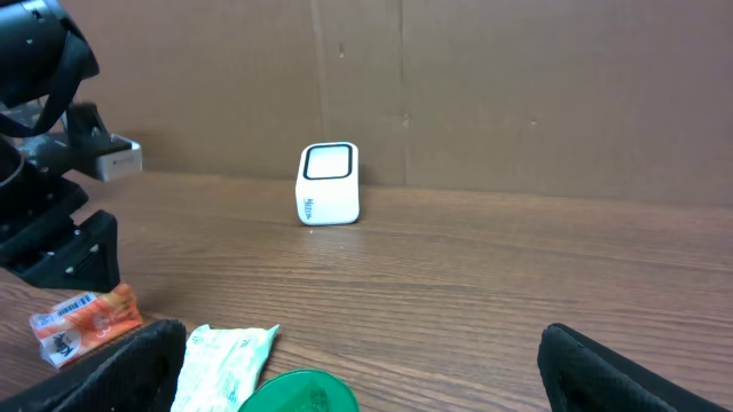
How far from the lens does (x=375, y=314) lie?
0.367m

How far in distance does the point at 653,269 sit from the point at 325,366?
36.2 cm

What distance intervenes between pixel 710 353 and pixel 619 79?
34.6cm

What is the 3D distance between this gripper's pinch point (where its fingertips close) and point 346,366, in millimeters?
240

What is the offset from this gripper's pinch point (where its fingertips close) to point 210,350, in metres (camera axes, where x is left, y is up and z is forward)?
(0.134, -0.094, 0.230)

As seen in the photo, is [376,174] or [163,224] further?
[376,174]

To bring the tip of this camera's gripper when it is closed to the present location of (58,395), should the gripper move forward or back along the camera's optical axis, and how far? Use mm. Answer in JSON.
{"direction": "back", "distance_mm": 36}

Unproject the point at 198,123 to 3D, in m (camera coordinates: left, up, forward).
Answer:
(0.335, 0.167, 0.753)

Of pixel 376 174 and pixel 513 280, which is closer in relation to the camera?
pixel 513 280

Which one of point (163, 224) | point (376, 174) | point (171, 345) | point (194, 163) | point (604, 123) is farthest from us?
point (194, 163)

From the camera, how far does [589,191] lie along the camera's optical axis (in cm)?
55.9

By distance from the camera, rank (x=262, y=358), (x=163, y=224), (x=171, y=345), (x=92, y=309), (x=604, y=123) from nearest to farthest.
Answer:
(x=171, y=345), (x=262, y=358), (x=92, y=309), (x=604, y=123), (x=163, y=224)

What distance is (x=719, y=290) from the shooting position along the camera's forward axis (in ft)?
1.190

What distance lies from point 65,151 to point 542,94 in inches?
21.79

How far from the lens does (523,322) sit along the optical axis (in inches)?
13.52

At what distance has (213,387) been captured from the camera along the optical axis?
292 mm

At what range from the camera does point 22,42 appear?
0.228 m

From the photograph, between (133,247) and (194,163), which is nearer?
(133,247)

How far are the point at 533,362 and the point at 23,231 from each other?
1.312 ft

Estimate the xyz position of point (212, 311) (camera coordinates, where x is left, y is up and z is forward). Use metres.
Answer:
(0.158, -0.112, 0.388)

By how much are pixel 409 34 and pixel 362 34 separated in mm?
74

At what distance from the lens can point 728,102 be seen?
1.506ft

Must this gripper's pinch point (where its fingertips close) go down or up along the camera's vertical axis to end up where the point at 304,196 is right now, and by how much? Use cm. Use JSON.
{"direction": "up", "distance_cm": 4.7}

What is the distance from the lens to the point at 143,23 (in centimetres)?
69.3

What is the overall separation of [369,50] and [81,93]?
0.689 meters

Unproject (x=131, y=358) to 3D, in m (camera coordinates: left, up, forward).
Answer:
(0.047, -0.031, 0.074)

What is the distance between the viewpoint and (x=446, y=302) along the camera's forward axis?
0.375m
